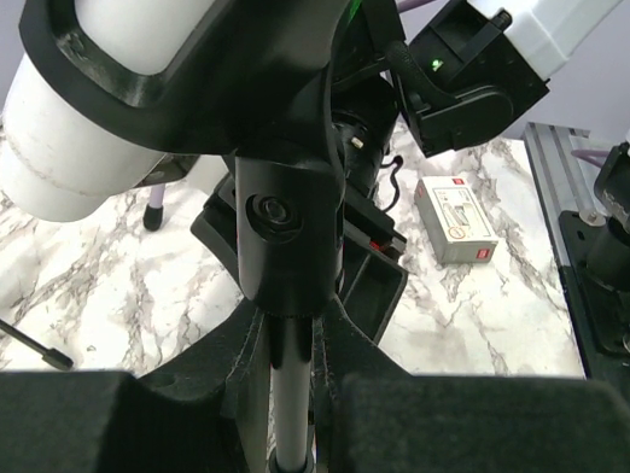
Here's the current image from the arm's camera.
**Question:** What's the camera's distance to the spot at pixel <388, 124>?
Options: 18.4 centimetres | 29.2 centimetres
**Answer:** 29.2 centimetres

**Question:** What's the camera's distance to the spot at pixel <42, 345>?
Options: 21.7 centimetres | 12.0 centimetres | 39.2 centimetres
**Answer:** 39.2 centimetres

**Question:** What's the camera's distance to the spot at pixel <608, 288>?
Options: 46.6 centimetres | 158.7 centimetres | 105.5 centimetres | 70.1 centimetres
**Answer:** 46.6 centimetres

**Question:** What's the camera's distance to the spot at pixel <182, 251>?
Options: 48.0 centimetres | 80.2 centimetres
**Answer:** 48.0 centimetres

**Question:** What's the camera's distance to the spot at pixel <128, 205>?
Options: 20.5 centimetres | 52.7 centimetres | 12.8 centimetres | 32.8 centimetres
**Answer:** 52.7 centimetres

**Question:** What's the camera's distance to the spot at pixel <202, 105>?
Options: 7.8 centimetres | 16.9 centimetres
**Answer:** 7.8 centimetres

